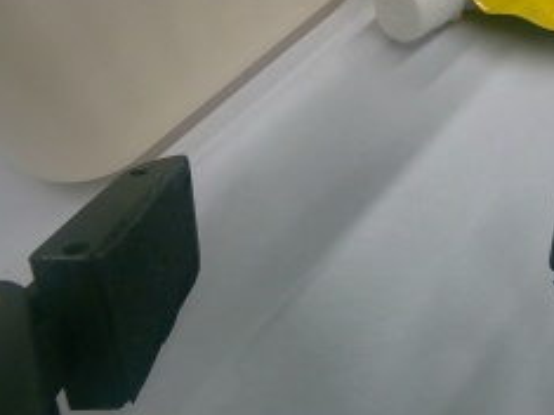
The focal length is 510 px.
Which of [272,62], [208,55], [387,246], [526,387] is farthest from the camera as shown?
[272,62]

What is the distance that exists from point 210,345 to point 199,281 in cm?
1.7

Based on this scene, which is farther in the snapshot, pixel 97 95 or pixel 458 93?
pixel 458 93

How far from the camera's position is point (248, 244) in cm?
13.3

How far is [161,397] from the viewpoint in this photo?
11.5 cm

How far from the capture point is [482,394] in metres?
0.10

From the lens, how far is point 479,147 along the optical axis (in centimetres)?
13.8

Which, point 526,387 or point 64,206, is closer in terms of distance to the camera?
point 526,387

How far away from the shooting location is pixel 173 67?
0.456 feet

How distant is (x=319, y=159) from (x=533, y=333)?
71 millimetres

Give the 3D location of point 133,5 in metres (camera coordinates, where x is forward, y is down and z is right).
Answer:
(0.119, -0.045, -0.031)

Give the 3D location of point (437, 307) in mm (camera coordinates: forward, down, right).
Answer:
(116, 23, 38)

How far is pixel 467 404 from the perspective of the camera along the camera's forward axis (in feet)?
0.34

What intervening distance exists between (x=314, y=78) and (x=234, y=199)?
4.9 centimetres

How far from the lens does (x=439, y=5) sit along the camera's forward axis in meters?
0.14

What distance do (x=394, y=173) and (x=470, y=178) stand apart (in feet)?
0.07

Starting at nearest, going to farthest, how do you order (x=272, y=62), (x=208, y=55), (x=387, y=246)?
(x=387, y=246) < (x=208, y=55) < (x=272, y=62)

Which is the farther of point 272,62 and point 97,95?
point 272,62

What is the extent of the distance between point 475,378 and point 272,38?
115 millimetres

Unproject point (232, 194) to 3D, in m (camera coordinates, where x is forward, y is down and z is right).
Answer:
(0.142, -0.003, -0.012)

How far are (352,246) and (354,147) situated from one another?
0.03 m

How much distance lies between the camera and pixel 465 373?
0.11m

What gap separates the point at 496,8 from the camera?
148mm
